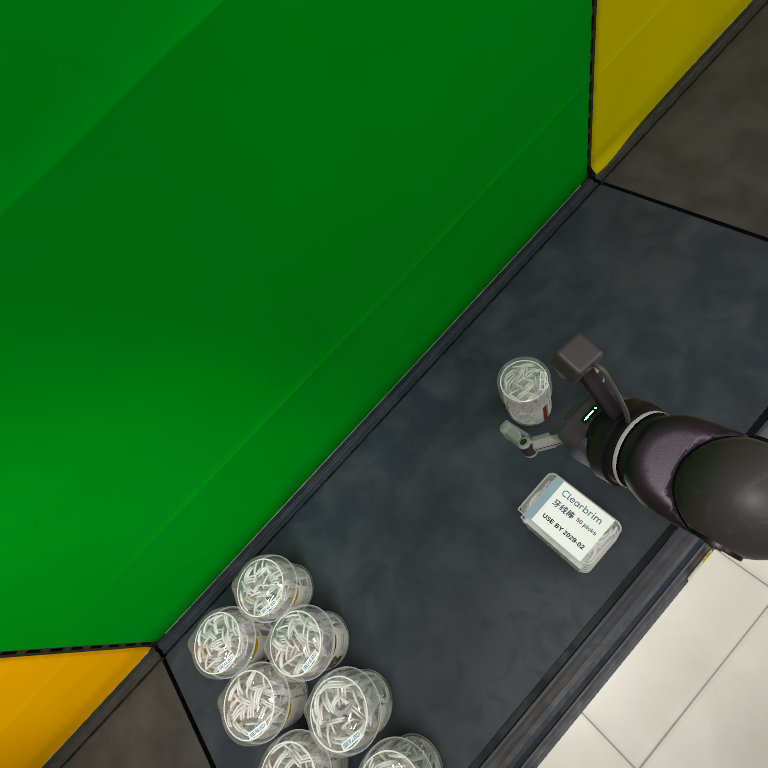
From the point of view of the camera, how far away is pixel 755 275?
551 mm

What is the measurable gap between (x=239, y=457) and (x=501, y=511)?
0.306m

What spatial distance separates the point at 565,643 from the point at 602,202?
1.890ft

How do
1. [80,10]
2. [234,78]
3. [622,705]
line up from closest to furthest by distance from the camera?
1. [80,10]
2. [234,78]
3. [622,705]

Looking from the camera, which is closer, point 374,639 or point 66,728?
point 374,639

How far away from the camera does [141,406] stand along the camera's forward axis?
0.400 metres

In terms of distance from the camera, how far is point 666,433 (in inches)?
12.46

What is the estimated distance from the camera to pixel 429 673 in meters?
0.494

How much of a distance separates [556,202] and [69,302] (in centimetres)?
62.1

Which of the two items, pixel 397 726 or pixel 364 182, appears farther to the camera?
pixel 397 726

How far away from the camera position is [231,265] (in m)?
0.383

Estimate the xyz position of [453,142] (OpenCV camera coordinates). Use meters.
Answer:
(0.071, -0.246, 0.472)

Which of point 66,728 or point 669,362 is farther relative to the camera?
point 66,728

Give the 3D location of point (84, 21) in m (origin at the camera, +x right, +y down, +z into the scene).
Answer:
(-0.159, -0.193, 0.246)

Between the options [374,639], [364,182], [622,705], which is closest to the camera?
[364,182]

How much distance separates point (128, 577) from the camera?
509 millimetres

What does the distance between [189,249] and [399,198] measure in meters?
0.215

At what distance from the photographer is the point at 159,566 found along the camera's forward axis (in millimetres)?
533

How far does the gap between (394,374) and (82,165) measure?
42.7 cm

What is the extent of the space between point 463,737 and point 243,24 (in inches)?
24.62

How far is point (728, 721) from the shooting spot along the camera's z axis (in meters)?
1.186

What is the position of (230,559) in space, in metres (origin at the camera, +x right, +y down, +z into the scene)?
(-0.206, 0.236, 0.623)

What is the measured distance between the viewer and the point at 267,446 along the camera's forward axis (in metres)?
0.543
